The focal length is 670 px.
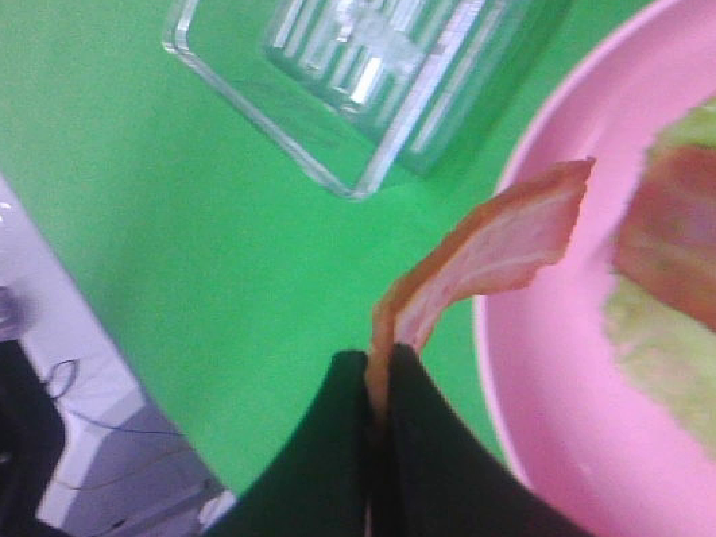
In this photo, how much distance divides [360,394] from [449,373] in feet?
0.61

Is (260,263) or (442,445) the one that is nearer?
(442,445)

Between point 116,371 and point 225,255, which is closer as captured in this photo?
point 225,255

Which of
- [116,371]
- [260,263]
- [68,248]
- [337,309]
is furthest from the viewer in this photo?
[116,371]

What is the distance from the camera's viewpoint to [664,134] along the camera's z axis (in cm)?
19.5

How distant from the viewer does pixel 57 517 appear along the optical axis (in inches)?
39.02

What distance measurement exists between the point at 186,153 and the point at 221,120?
3.3 cm

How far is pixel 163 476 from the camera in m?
1.13

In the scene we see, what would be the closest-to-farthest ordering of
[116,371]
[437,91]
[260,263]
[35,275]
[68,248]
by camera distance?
[437,91]
[260,263]
[68,248]
[116,371]
[35,275]

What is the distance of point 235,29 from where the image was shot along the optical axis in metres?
0.33

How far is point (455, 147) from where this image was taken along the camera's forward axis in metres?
0.27

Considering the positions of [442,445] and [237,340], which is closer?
[442,445]

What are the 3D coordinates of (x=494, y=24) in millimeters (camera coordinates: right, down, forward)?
(51, -91, 247)

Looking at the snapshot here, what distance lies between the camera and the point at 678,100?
207 millimetres

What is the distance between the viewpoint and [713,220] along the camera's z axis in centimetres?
18.7

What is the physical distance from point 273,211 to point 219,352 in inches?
3.46

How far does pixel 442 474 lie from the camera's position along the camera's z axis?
0.262 feet

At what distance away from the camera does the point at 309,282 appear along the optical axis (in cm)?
32.3

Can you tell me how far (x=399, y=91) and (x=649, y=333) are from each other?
135 mm

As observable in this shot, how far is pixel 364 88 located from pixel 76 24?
9.62 inches

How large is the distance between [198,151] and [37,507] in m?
0.28

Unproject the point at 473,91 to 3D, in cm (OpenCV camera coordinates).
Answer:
(4.5, -6.8, 25.6)

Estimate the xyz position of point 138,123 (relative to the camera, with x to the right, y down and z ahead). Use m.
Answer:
(-0.129, -0.086, 0.395)
